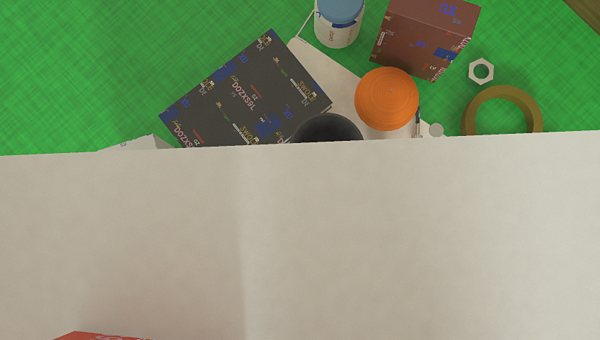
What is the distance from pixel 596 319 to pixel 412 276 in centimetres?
6.3

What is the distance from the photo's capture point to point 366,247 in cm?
20.1

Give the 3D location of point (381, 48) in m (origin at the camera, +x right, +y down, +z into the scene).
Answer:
(0.101, -0.151, 0.730)

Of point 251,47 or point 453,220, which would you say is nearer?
point 453,220

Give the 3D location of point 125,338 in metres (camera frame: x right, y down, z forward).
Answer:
(-0.057, 0.056, 0.193)

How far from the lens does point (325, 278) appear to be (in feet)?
0.655

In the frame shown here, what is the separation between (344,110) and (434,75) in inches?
4.93

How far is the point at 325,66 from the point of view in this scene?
2.599ft

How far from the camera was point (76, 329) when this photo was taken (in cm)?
19.9

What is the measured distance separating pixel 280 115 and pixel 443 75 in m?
0.228

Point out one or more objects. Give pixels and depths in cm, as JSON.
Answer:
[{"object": "coin", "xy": [436, 129], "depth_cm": 77.8}, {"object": "book", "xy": [248, 100], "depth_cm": 76.0}, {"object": "nut", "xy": [483, 66], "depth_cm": 78.0}, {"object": "box", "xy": [424, 35], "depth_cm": 64.5}]

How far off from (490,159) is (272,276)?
0.085m

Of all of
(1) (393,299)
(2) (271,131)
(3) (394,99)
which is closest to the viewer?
(1) (393,299)

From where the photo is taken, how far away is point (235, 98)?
761 millimetres

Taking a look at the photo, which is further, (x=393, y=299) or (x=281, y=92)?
(x=281, y=92)

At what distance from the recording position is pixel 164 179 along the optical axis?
0.204m

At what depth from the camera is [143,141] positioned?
58.9 cm

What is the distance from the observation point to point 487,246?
0.656 ft
